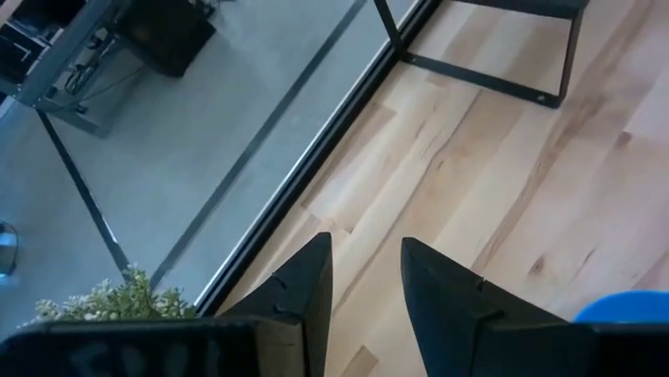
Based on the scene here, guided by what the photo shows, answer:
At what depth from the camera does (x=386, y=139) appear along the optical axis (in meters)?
0.431

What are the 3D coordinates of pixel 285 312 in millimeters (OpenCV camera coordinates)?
(-9, 22, 60)

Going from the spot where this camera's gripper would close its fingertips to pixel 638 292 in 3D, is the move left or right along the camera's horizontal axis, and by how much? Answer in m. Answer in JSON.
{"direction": "right", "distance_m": 0.206}

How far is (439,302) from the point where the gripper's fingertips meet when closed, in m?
0.037

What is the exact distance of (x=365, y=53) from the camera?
5.501 feet

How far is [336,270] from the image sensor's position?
39.6 centimetres

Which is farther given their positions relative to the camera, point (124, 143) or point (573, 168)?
point (124, 143)

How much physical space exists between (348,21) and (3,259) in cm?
298.6

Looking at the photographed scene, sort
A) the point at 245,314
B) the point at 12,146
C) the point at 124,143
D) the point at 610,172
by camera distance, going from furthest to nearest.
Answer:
1. the point at 12,146
2. the point at 124,143
3. the point at 610,172
4. the point at 245,314

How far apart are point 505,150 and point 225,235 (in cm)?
148.3

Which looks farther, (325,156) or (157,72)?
(157,72)

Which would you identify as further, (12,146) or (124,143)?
(12,146)

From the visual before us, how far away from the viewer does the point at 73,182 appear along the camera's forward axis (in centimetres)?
248.1

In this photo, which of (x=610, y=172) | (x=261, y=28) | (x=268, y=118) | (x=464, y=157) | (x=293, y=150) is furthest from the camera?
(x=261, y=28)

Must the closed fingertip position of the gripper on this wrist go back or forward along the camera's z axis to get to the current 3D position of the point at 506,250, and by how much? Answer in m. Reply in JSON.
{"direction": "forward", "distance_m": 0.215}

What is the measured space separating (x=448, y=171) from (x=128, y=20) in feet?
7.637

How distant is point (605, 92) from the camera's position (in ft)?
1.106

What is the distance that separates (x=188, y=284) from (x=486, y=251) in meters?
1.598

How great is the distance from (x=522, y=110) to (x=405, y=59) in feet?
0.567

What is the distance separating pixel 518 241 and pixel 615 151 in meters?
0.122

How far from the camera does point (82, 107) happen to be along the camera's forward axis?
272.7 centimetres

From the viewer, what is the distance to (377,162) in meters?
0.424

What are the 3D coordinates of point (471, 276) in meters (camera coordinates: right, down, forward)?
(0.031, 0.019, 0.077)

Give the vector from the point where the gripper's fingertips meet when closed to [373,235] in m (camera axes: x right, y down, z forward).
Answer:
(0.032, 0.031, 0.282)

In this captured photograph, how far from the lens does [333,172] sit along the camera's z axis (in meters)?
0.448

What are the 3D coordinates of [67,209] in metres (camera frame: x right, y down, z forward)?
(-1.912, 0.129, 2.370)

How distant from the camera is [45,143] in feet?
9.659
